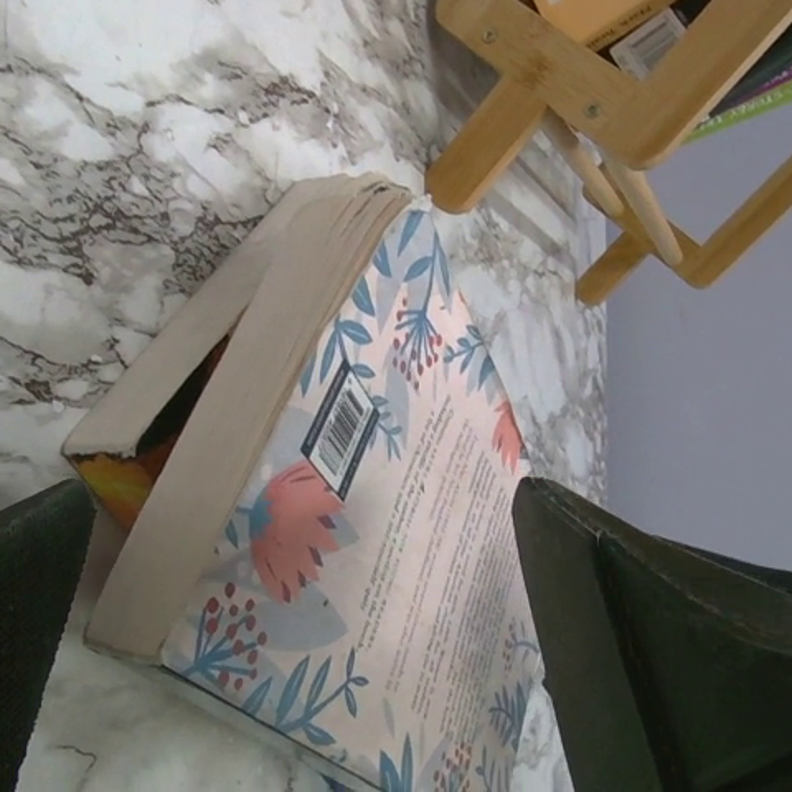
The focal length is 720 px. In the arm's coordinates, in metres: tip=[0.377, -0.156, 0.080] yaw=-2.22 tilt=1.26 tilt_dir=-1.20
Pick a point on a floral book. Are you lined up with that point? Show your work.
Floral book: pixel (345, 642)
Spot straight below the gripper: (281, 493)
Gap right in the picture ≈ 0.028 m
Gap up in the picture ≈ -0.037 m
Picture right, in the arm's axes = (cos(yaw), sin(yaw)) = (cos(-2.22), sin(-2.22)) = (-0.605, -0.797)
Picture up, in the arm's axes = (-sin(yaw), cos(yaw)) = (0.797, -0.605)
Move = gap right * picture right + gap up * picture up = 0.028 * (-0.605, -0.797) + (-0.037) * (0.797, -0.605) = (-0.046, 0.000) m
Target = tip + move = (0.377, -0.156) + (-0.046, 0.000) = (0.331, -0.156) m
Length of the move = sqrt((-0.046)^2 + 0.000^2) = 0.046 m
Lined up (within 0.02 m)? 0.046 >= 0.02, so no
